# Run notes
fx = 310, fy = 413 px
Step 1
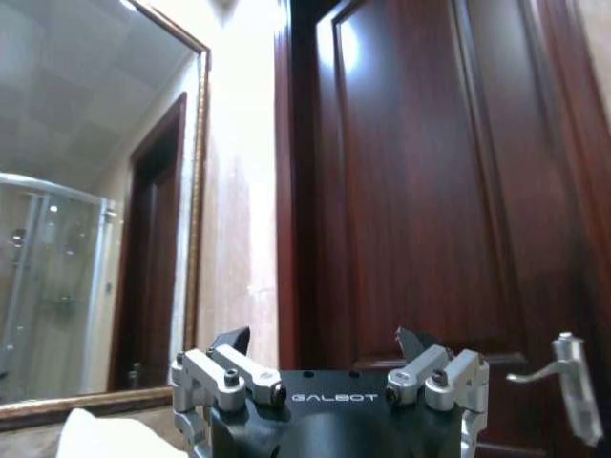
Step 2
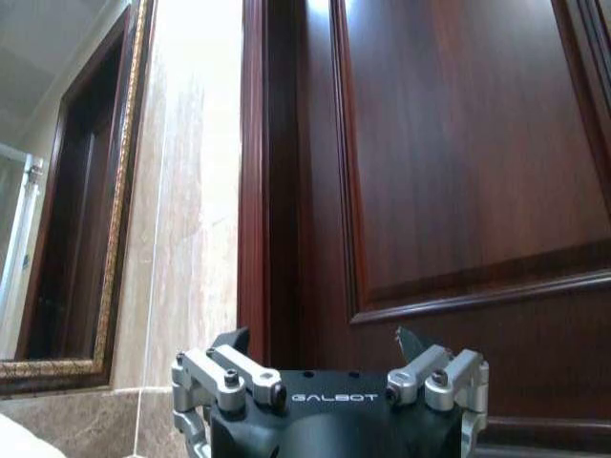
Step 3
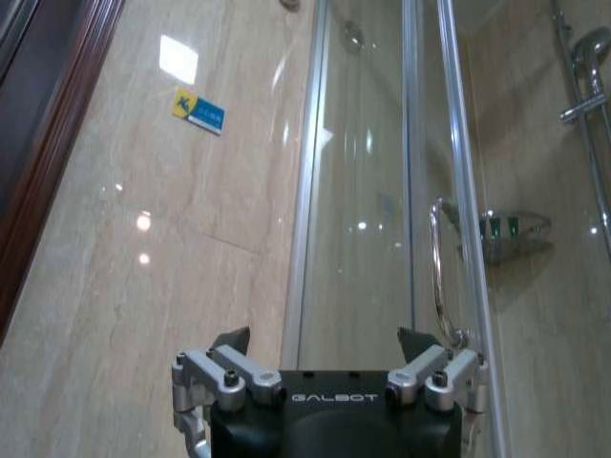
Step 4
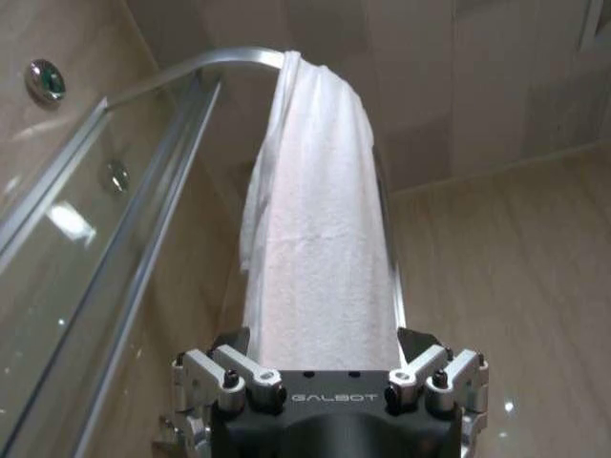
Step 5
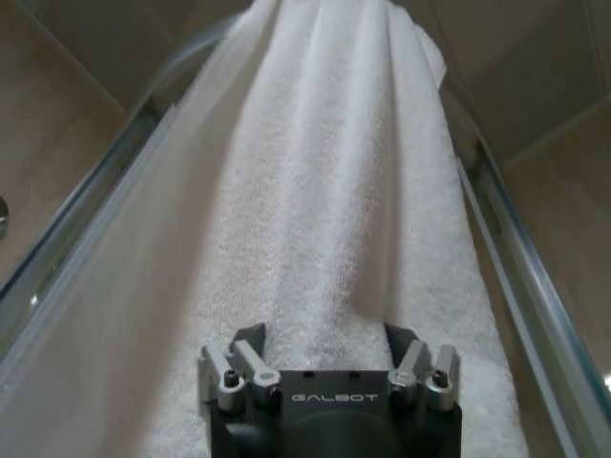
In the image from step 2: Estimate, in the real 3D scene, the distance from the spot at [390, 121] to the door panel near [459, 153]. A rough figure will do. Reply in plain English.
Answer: That's roughly 14 cm.
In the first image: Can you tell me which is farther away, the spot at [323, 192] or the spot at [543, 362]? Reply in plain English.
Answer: The more distant is the spot at [323, 192].
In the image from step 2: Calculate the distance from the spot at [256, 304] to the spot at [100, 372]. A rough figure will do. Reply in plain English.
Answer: Roughly 43 cm.
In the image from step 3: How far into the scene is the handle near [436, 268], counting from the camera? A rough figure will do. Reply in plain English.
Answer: 42 cm from the camera.
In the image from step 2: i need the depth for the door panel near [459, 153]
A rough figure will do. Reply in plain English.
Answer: I'd say 53 cm.
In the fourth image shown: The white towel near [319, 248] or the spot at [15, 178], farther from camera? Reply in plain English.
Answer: My answer is the spot at [15, 178].
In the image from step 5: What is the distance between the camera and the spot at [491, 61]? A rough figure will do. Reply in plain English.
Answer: Somewhere near 88 cm.
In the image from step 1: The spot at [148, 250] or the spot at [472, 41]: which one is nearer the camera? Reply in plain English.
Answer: The nearer one is the spot at [472, 41].
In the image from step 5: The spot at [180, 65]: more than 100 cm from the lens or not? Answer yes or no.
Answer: no
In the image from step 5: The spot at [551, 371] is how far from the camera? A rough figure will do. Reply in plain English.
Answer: It's 34 cm away.
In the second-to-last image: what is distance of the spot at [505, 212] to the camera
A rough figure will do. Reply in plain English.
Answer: 137 cm.
